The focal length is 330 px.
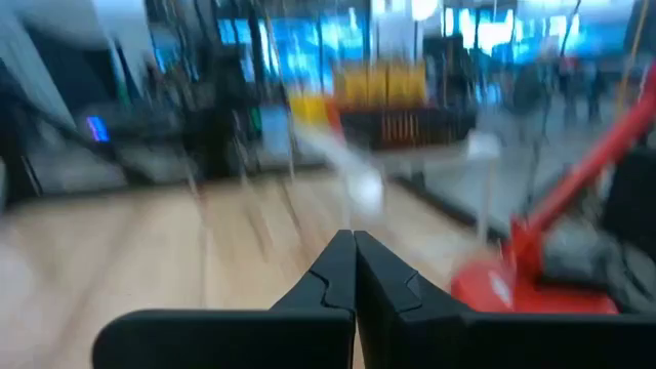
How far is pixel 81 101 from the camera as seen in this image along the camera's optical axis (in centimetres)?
69.0

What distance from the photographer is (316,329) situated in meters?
0.033

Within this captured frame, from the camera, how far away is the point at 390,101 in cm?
48.0

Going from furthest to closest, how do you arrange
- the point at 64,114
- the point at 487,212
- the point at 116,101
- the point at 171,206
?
1. the point at 116,101
2. the point at 64,114
3. the point at 171,206
4. the point at 487,212

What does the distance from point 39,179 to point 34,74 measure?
20.6 cm

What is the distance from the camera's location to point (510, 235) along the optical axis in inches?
13.03

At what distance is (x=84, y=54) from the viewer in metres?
0.686

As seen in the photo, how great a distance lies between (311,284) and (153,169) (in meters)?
0.779

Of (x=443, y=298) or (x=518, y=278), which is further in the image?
(x=518, y=278)

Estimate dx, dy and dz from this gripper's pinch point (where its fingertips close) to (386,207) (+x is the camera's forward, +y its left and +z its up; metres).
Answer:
(0.481, -0.099, -0.018)

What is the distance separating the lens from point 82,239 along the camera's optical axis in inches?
19.65

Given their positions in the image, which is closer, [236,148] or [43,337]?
[43,337]

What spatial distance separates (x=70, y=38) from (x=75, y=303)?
58.8 cm

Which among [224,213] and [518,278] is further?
[224,213]

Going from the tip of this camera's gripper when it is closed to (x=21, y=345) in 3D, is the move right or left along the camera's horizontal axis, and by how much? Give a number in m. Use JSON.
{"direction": "left", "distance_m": 0.296}

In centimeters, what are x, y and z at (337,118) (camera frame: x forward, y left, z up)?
(49.8, -1.9, 10.3)

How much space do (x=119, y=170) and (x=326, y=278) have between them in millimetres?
753

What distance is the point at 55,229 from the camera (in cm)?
53.3

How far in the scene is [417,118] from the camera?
364 mm

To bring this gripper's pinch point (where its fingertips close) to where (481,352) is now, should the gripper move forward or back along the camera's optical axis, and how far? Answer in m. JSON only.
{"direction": "back", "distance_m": 0.075}

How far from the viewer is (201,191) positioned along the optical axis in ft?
2.237

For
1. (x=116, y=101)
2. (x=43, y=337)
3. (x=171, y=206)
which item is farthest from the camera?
(x=116, y=101)

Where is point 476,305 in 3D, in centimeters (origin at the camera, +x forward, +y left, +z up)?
(30.9, -14.1, -11.1)

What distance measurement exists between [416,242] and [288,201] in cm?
25.3

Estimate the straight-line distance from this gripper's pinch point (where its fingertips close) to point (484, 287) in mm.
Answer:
283

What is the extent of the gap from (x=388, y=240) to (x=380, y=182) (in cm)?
24.3

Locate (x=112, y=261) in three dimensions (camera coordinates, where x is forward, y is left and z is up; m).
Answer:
(0.441, 0.285, -0.100)
